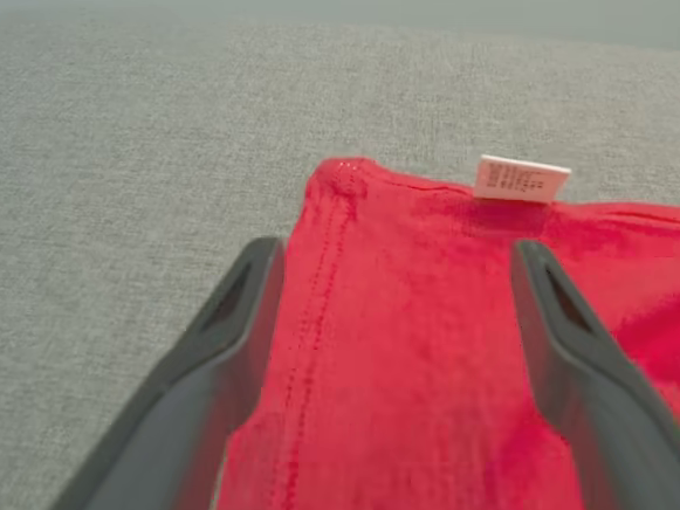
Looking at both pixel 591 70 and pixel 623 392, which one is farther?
pixel 591 70

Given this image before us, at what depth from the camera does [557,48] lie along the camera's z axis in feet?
0.996

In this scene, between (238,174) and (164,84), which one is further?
(164,84)

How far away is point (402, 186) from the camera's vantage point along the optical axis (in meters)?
0.198

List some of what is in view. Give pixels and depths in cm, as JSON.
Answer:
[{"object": "small white tag", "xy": [522, 178], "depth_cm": 18.1}]

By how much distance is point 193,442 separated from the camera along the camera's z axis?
0.235 feet

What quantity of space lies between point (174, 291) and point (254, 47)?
6.66 inches

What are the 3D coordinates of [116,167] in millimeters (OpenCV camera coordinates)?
(-85, -34, 223)

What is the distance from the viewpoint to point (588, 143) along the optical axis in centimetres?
22.9

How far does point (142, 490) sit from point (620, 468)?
55 millimetres

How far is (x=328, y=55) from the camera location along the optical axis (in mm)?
292

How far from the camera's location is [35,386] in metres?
0.158

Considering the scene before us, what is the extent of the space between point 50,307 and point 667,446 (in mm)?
167

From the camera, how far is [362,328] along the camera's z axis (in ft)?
0.537

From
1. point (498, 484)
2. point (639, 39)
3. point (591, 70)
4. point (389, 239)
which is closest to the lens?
point (498, 484)

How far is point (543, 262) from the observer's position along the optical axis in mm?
95

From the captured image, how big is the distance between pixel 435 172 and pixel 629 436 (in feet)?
0.519

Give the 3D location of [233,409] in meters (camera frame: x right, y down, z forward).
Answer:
(-0.015, 0.021, 0.082)
